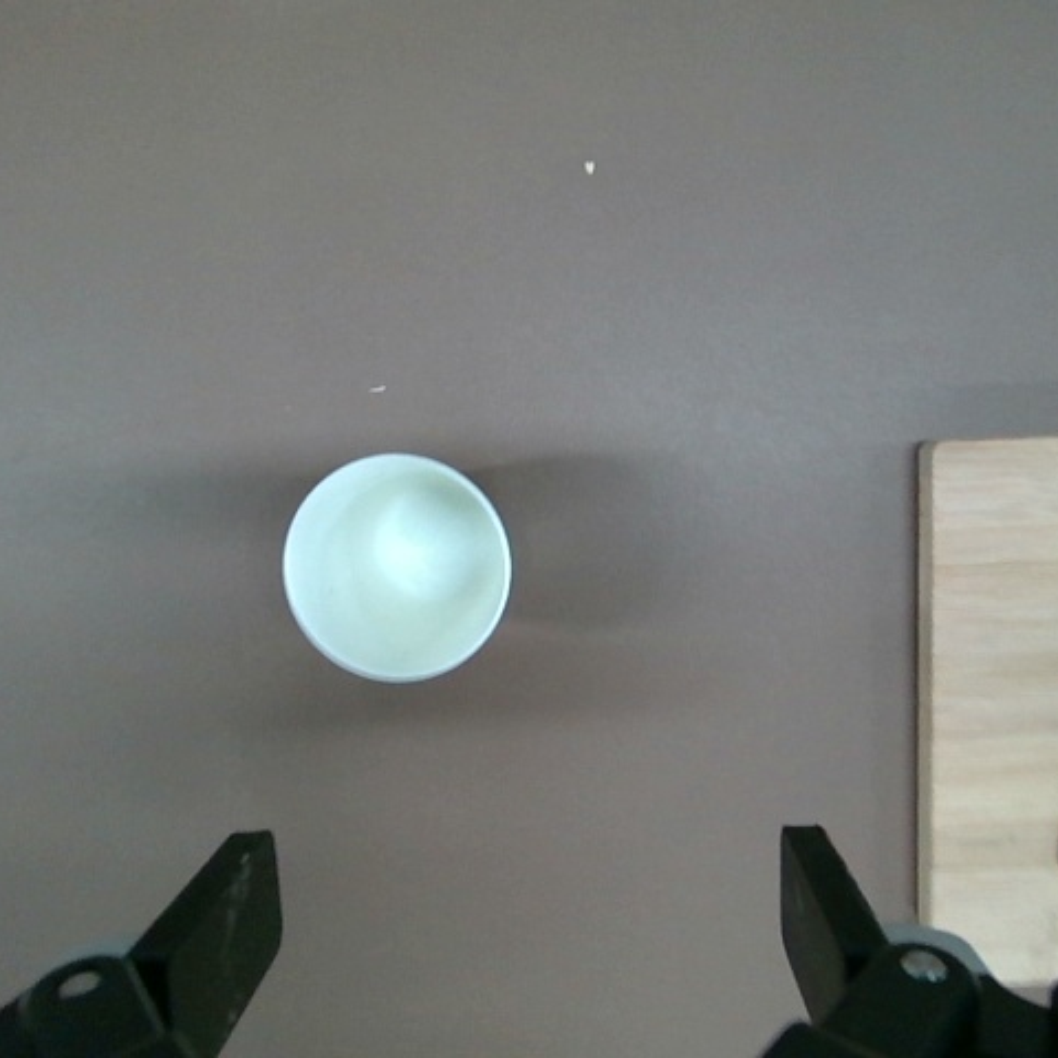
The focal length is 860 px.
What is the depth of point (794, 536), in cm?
36.4
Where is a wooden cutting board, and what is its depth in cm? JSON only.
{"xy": [1023, 519], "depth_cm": 34.8}
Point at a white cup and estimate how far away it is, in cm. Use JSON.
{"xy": [395, 563], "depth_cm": 36.2}
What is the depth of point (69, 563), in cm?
36.5
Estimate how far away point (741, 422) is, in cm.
35.9
